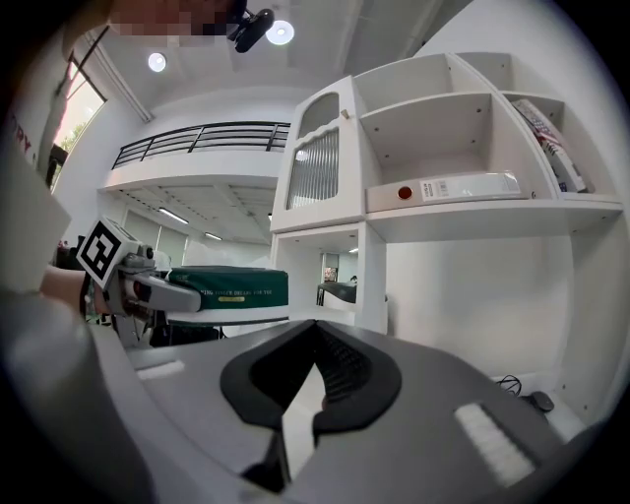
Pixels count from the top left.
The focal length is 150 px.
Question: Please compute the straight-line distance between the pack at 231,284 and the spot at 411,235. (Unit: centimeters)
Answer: 41.0 centimeters.

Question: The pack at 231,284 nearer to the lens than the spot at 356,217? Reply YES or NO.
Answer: YES.

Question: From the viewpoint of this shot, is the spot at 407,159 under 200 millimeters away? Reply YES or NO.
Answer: NO.

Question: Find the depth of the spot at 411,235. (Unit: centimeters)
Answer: 35.4 centimeters.

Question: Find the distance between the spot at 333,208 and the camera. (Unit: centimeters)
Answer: 32.5 centimeters.

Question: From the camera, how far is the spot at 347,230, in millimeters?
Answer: 317 millimeters.

